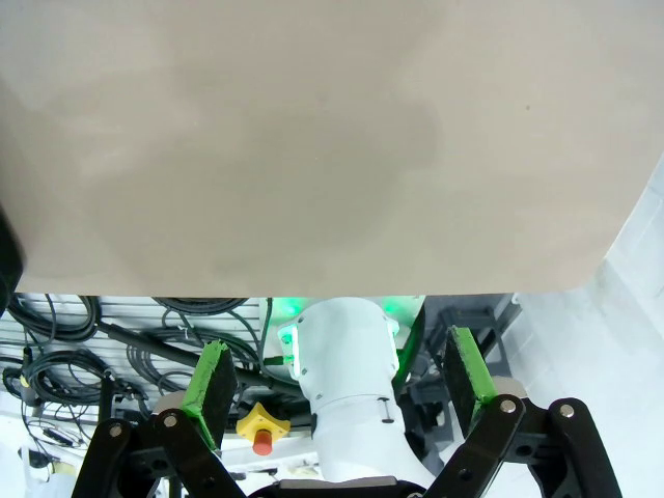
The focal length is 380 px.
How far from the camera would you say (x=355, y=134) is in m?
0.213

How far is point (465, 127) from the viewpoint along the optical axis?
0.207 metres

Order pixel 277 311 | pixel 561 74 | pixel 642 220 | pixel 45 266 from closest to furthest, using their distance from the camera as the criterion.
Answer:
pixel 561 74 < pixel 45 266 < pixel 277 311 < pixel 642 220

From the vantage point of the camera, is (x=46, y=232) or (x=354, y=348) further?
(x=354, y=348)

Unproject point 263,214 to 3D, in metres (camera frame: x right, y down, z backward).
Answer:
(-0.039, -0.029, -0.247)

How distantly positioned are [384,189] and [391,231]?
3.4 centimetres

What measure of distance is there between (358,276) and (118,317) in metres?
0.422

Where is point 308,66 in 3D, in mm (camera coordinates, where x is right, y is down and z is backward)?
(-7, -103, -187)

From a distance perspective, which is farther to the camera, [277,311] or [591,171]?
[277,311]

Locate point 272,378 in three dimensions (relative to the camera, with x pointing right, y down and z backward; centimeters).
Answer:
(-8.2, 19.6, -59.4)

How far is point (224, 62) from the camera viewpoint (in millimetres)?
184

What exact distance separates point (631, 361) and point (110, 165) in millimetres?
1516

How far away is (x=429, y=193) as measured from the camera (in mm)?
237

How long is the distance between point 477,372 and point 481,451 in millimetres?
34

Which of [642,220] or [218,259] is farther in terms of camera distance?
[642,220]

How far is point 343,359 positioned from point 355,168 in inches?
13.47

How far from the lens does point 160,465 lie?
8.6 cm

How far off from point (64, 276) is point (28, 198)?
0.082 meters

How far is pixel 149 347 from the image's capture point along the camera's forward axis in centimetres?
53.6

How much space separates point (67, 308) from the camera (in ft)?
1.683

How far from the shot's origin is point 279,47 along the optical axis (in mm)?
179

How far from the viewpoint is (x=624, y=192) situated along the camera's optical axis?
0.752 ft

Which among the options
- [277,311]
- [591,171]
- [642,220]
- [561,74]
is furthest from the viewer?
[642,220]
